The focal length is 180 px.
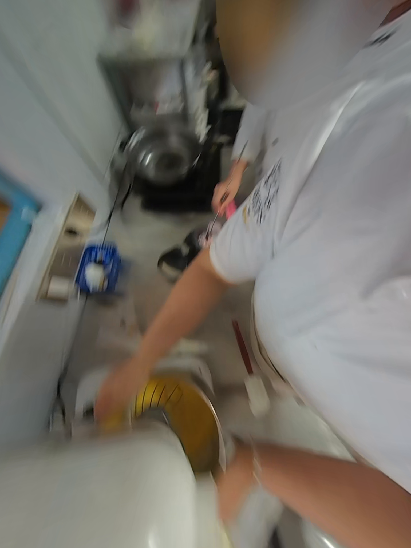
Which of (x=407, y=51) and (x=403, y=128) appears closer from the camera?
(x=403, y=128)

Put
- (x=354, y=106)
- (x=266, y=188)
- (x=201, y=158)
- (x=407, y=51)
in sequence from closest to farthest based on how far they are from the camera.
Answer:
(x=354, y=106)
(x=266, y=188)
(x=407, y=51)
(x=201, y=158)

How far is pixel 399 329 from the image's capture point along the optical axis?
145mm

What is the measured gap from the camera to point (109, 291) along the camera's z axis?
2.080ft

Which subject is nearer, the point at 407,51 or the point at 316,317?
the point at 316,317

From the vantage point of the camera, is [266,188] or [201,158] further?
[201,158]

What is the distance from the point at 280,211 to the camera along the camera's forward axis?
0.19 metres

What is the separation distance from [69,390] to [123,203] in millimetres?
691

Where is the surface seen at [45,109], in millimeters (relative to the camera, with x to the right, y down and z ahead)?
(-408, -420, 454)

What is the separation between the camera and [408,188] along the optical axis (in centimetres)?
12.7

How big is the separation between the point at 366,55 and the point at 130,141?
2.255ft

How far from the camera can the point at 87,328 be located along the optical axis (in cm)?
62.7

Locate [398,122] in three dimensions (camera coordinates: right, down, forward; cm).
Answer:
(13.0, -10.2, 12.0)

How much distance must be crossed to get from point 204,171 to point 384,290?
0.67 meters

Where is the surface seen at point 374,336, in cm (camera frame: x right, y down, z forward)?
(15.1, 5.6, 15.9)

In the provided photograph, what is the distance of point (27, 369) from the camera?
1.648 ft

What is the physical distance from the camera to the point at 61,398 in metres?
0.50

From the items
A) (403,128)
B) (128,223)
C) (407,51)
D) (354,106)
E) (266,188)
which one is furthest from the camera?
(128,223)

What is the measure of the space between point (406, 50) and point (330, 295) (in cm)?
43.9

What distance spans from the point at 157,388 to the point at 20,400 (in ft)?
1.30

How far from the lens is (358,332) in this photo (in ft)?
0.54

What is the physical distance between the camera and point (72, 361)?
56.6 centimetres

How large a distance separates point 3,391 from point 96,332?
0.24 m
